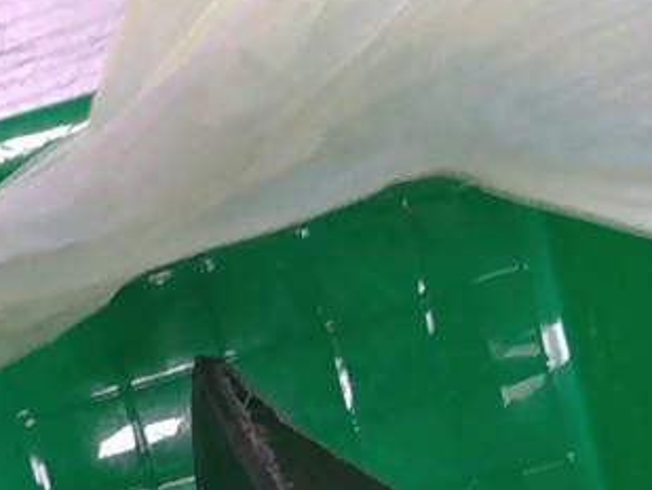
(1) Quick one: depth of the spot at <423, 347>? No need to be exact.
Solution: 25 centimeters
(2) The spot at <625, 347> — depth? No need to be exact.
Solution: 24 centimeters
(3) For this image, determine the depth of the spot at <477, 463>. No need to be exact.
Solution: 26 centimeters
(4) depth of the spot at <317, 381>
No need to be exact.
Solution: 24 centimeters
(5) How much distance separates the camera from the spot at <102, 7>? No need to be exact.
Solution: 22 centimeters
(6) Checking: how far is the spot at <524, 218> from my camera right now? No need to be exact.
Solution: 26 centimeters
